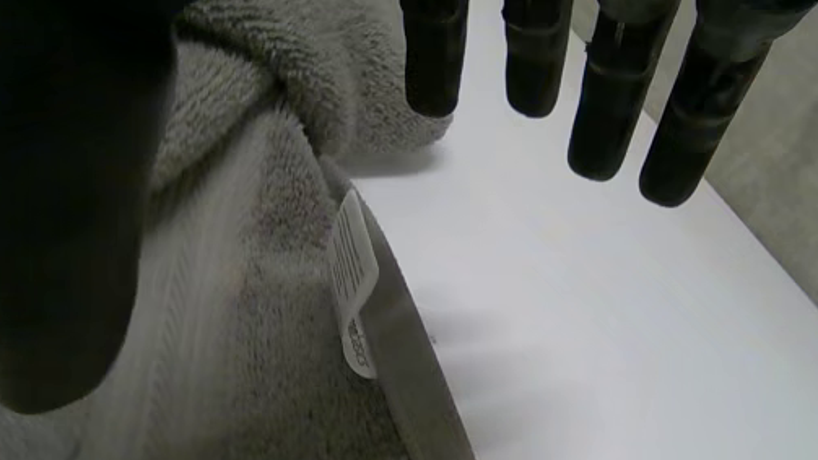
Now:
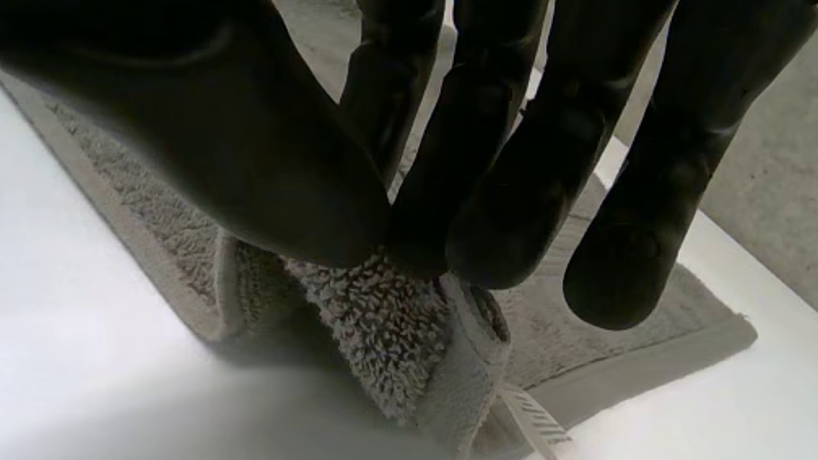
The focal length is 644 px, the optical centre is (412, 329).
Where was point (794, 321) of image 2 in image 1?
out of view
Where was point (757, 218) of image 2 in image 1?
out of view
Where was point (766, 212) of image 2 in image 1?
out of view
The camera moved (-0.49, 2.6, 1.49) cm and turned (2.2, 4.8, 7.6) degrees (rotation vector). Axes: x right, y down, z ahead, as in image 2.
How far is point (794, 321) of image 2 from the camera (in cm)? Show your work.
In image 1: out of view, so can't triangulate
Depth by eye ≈ 54.1 cm
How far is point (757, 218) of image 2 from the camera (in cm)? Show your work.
In image 1: out of view, so can't triangulate
Depth by eye ≈ 63.3 cm
